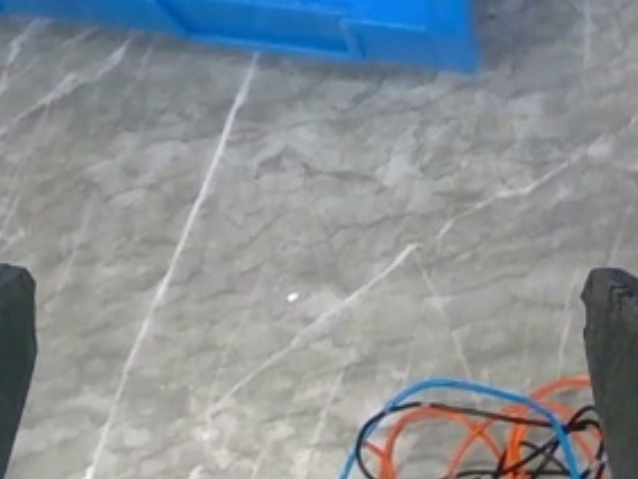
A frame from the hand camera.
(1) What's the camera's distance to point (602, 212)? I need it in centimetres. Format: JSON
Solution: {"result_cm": 33.3}
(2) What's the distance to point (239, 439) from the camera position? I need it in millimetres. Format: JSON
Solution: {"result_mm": 345}
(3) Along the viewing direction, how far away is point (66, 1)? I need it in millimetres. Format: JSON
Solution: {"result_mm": 363}
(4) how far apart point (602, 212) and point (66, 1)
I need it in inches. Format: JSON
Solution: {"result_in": 8.2}
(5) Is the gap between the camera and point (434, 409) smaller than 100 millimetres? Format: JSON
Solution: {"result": false}
